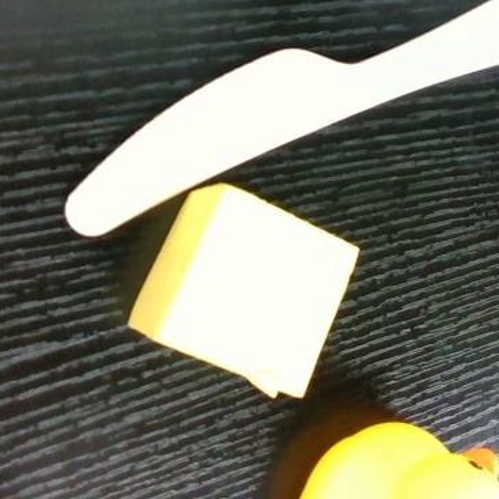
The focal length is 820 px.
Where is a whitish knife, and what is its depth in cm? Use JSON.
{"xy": [335, 91], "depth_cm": 22.1}
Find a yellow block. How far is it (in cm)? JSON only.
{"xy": [245, 287], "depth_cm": 17.2}
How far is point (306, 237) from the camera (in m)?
0.179
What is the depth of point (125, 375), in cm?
19.6
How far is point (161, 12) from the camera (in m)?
0.209
